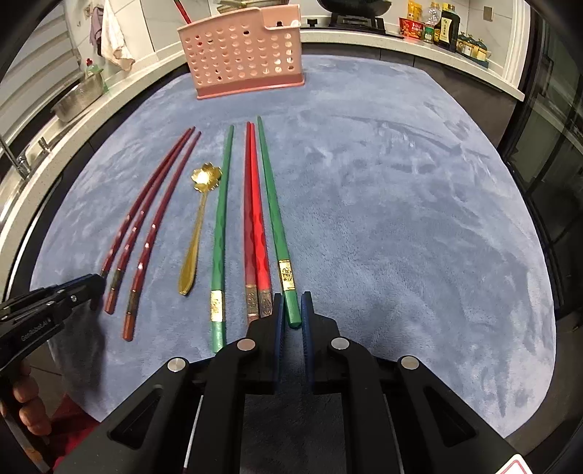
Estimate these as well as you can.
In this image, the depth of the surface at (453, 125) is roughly twenty-three centimetres.
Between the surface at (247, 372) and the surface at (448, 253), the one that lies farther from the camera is the surface at (448, 253).
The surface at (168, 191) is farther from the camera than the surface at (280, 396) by nine centimetres.
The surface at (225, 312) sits thirteen centimetres from the camera.
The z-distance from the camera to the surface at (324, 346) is eight centimetres.
